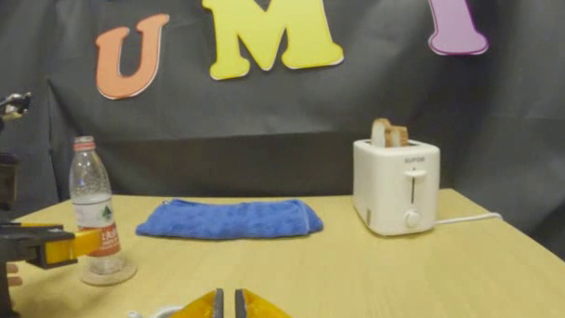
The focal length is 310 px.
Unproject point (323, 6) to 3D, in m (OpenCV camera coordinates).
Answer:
(0.128, -0.463, 0.725)

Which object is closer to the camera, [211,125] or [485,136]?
[485,136]

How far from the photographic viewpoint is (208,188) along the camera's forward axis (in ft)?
2.990

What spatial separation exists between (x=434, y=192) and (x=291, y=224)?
0.881 ft

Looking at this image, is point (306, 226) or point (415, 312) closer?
point (415, 312)

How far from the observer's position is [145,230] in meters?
0.547

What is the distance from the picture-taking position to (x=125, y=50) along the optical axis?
96.3cm

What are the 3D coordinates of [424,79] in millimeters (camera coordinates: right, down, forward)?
(357, -225, 683)

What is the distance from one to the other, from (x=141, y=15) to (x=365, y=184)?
101.1 cm

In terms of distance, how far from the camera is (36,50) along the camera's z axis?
1009 millimetres

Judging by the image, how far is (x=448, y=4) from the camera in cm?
60.7

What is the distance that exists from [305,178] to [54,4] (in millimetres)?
1551

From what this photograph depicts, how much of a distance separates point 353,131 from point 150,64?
0.705 m

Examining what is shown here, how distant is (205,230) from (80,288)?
26.0 centimetres

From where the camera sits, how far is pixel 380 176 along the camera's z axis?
1.651ft

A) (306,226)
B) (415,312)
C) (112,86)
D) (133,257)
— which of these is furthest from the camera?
(112,86)

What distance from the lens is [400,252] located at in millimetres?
441

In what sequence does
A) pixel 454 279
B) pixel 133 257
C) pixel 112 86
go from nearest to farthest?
pixel 454 279, pixel 133 257, pixel 112 86

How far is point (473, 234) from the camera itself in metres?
0.472

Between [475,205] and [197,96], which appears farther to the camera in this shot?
[197,96]

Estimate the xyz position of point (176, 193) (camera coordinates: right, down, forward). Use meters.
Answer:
(-0.345, 0.126, 0.950)

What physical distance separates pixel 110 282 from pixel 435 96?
0.802m

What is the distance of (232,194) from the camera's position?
893 millimetres
